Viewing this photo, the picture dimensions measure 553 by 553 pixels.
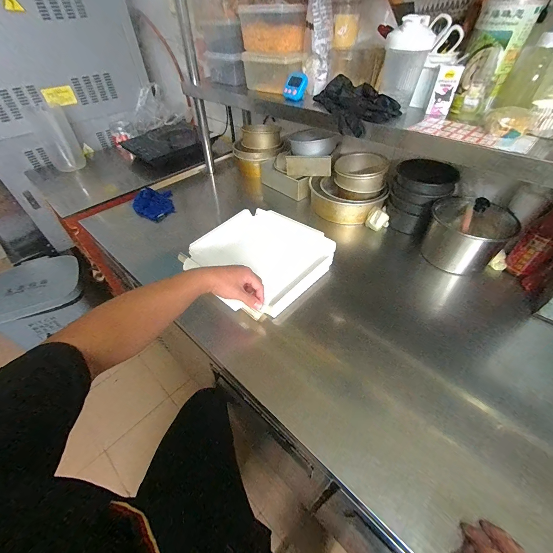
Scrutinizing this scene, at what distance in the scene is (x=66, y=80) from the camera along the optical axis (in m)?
1.100

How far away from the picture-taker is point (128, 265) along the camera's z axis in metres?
1.162

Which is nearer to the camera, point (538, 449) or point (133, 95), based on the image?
point (538, 449)

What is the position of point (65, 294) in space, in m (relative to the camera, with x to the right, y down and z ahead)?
(-0.869, 0.072, 1.117)

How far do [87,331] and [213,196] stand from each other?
101.7 centimetres

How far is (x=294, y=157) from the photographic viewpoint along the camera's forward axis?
908 mm

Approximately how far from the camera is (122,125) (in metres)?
1.257

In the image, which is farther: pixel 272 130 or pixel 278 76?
pixel 272 130

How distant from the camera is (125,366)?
130.1 centimetres

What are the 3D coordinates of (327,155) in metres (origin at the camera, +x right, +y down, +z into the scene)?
(0.168, -0.396, 0.886)

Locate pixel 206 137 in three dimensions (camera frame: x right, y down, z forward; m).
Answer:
(-0.269, -0.535, 1.046)

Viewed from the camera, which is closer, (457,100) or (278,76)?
(457,100)

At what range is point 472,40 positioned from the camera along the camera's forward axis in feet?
1.821

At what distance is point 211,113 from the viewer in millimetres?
1305

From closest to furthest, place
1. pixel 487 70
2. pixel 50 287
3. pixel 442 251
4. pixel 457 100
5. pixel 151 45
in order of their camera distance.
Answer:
pixel 487 70 < pixel 457 100 < pixel 442 251 < pixel 50 287 < pixel 151 45

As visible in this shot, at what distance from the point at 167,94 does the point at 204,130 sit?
0.534 meters

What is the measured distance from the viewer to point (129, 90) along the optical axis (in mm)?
1269

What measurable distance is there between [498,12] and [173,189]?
1064 millimetres

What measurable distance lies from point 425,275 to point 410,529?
0.580m

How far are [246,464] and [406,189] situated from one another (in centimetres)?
115.1

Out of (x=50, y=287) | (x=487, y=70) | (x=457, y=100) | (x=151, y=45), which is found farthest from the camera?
(x=151, y=45)

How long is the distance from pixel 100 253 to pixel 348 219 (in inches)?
36.96

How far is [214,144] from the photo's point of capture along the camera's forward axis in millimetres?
1275
